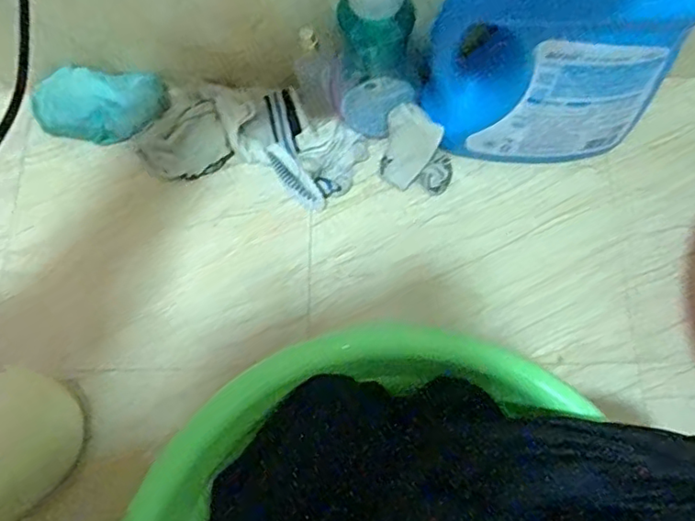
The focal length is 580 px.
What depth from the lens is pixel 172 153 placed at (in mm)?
585

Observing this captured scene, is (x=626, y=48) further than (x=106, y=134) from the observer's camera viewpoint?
No

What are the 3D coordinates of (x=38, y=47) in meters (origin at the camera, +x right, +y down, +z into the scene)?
(-0.292, -0.202, 0.564)

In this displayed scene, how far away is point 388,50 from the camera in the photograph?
1.607 ft

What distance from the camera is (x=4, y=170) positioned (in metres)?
0.602

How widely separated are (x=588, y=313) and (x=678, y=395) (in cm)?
10.4

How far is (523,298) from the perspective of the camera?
53.7 centimetres

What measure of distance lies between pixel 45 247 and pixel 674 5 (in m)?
0.576

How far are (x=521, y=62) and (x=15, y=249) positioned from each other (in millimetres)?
502

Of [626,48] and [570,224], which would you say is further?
[570,224]

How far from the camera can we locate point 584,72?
1.446 feet

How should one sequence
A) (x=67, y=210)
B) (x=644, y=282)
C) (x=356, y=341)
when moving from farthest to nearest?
1. (x=67, y=210)
2. (x=644, y=282)
3. (x=356, y=341)

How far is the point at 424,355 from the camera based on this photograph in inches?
15.87

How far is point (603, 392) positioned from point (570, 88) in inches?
10.39

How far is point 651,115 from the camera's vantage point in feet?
1.917

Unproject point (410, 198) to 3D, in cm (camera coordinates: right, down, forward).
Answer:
(6.2, -6.1, 57.2)

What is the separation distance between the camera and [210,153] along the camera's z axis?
58.3 cm

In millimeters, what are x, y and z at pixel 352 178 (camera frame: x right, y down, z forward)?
(5, -82, 581)

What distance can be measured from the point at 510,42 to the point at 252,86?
271mm

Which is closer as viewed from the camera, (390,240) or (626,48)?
(626,48)

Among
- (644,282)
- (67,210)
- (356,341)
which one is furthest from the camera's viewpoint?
(67,210)

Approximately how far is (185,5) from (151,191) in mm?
180

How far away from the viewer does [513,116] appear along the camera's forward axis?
0.502 meters
